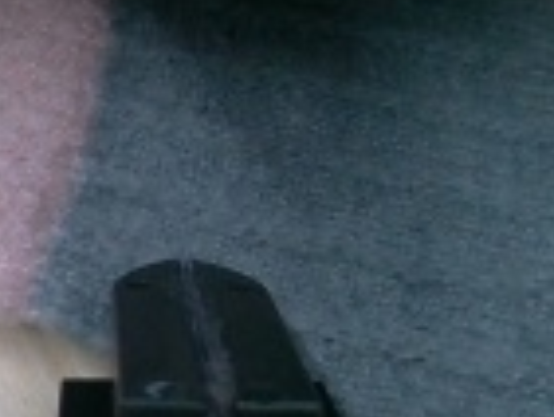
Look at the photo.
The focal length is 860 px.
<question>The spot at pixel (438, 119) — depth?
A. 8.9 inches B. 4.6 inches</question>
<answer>B.</answer>
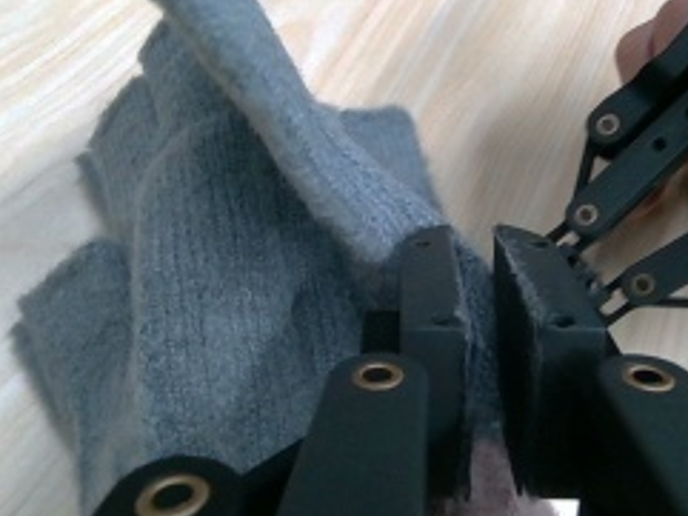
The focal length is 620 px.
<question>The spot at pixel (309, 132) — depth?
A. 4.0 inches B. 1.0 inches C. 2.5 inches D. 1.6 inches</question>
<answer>A.</answer>
